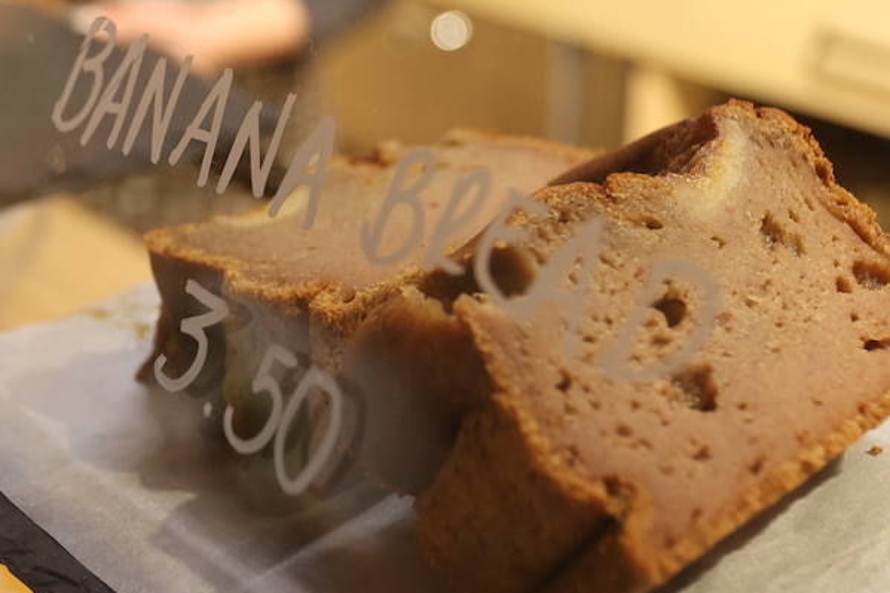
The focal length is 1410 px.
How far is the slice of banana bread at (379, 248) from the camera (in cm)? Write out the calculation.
Edges: (154, 338), (589, 153)
Real span ≈ 14.2 cm
Span in pixels = √((589 − 154)² + (338 − 153)²) = 473 px
Distance = focal length × real span ÷ span in pixels = 1410 × 14.2 ÷ 473 = 42.3 cm
